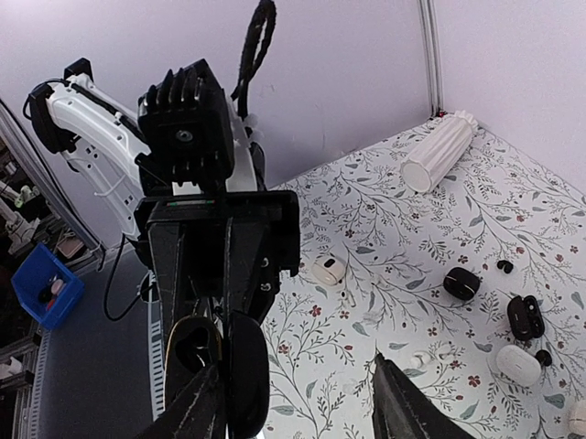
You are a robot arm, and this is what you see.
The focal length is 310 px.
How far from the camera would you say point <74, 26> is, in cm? 42.5 centimeters
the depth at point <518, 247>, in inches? 16.6 inches
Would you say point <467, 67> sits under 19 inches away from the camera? no
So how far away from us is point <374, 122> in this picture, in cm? 79.7 centimeters
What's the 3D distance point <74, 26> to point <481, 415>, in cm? 90.9 centimeters
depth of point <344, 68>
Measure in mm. 680 millimeters
